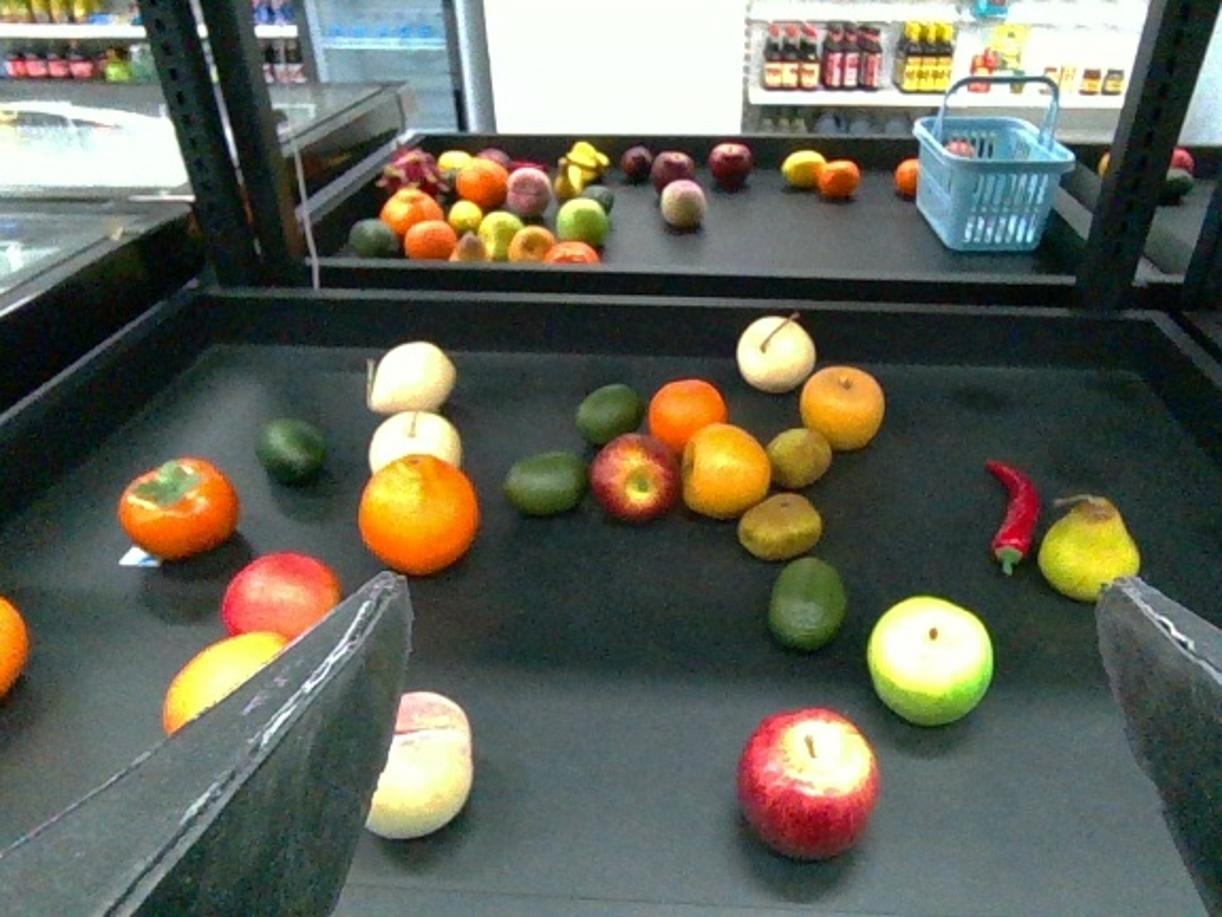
How far does the camera sit from the green apple @ (932, 659)? -> 57.2 centimeters.
In this image, is the green apple @ (932, 659) narrower than 10 centimeters? Yes or no? -> Yes.
Find the distance between the yellow pear @ (1087, 546) and the red apple @ (807, 777). -> 33.8 centimeters.
how wide would u say the red apple @ (807, 777) is -> 7.9 centimeters.
nearer the camera? the red chili @ (1017, 510) or the red apple @ (807, 777) -> The red apple.
